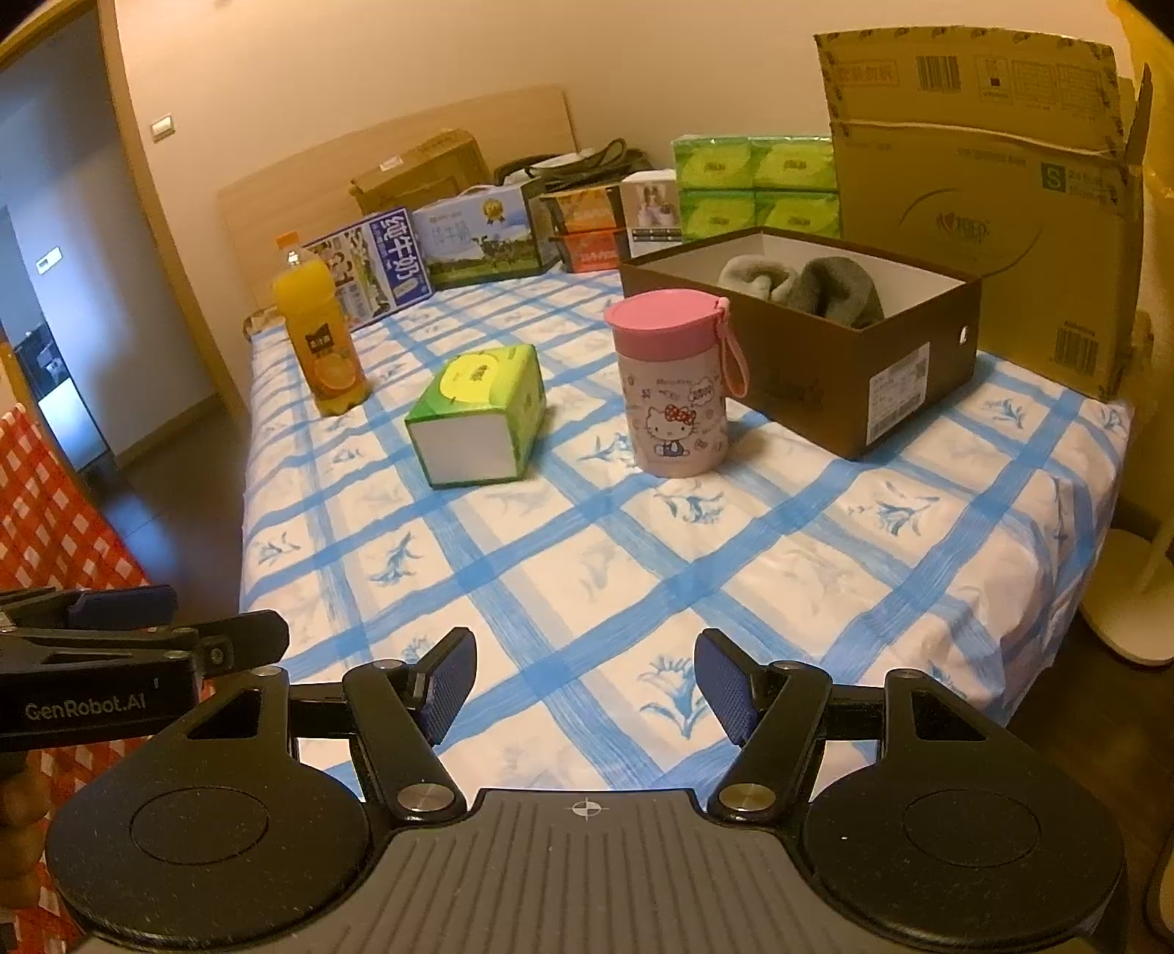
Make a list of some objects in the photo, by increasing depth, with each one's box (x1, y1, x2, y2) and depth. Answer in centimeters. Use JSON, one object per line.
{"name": "brown open box", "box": [620, 227, 981, 459], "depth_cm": 39.8}
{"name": "pink cup", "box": [605, 289, 748, 478], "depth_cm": 39.9}
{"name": "green milk box", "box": [405, 344, 546, 487], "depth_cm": 46.8}
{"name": "gray cloth", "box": [718, 255, 884, 329], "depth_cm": 51.8}
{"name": "small cardboard box", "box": [750, 136, 837, 192], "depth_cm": 62.5}
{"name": "small cardboard box", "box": [755, 190, 840, 238], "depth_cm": 66.1}
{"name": "orange juice bottle", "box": [273, 233, 371, 416], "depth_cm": 67.6}
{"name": "small cardboard box", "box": [620, 169, 682, 257], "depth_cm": 84.6}
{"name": "small cardboard box", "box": [541, 182, 624, 236], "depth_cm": 95.2}
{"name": "orange box", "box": [554, 228, 630, 272], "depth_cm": 100.5}
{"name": "small cardboard box", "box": [307, 208, 433, 330], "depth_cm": 105.2}
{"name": "small cardboard box", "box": [413, 180, 558, 289], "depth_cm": 106.5}
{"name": "small cardboard box", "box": [350, 129, 492, 215], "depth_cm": 151.4}

